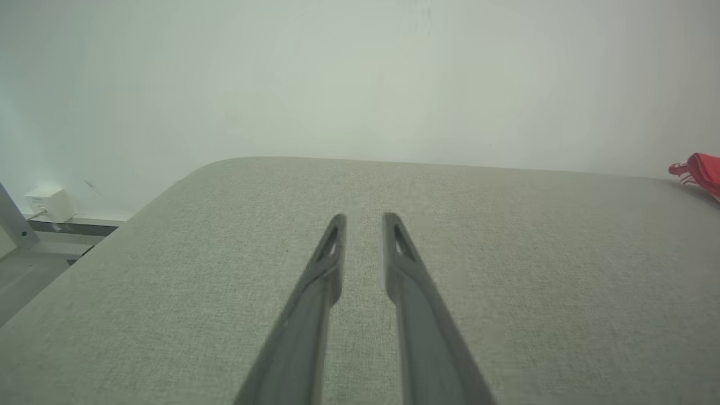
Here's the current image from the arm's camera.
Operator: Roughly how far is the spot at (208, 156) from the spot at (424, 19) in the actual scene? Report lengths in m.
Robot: 0.575 metres
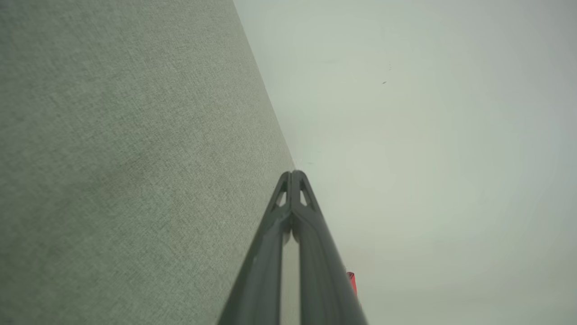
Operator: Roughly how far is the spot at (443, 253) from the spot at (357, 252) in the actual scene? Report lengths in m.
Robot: 0.320 metres
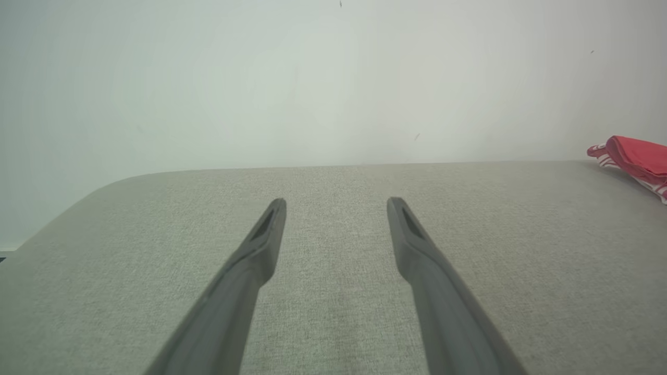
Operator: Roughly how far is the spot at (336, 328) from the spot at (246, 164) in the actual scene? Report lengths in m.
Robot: 0.470 metres
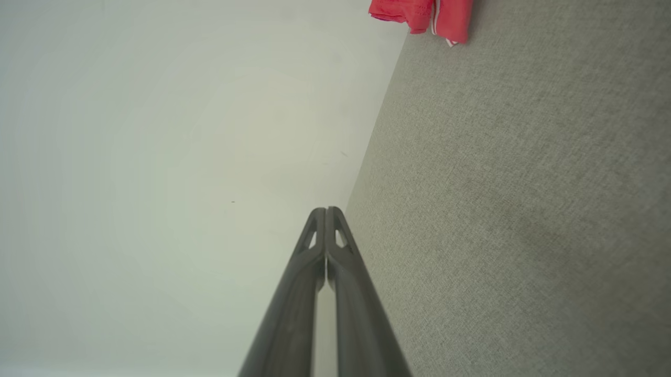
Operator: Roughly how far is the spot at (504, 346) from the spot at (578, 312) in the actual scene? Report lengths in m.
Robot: 0.046 metres
